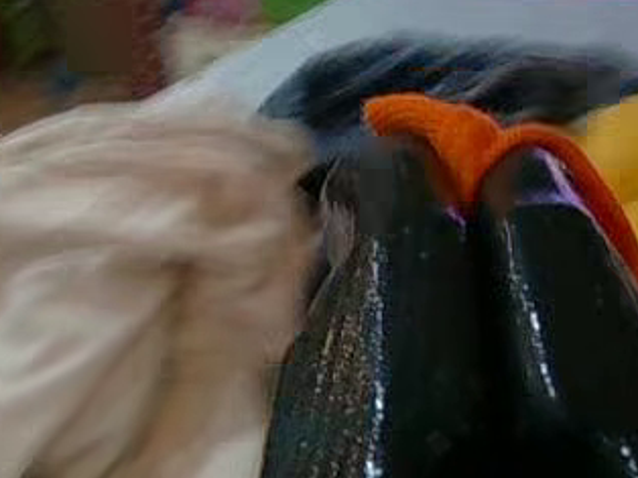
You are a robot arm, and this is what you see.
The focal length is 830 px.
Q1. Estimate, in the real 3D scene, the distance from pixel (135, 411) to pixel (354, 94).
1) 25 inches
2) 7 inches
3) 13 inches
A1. 2) 7 inches

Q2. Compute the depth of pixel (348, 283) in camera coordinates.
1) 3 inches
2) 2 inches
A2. 1) 3 inches

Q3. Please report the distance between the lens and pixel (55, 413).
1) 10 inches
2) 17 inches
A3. 1) 10 inches

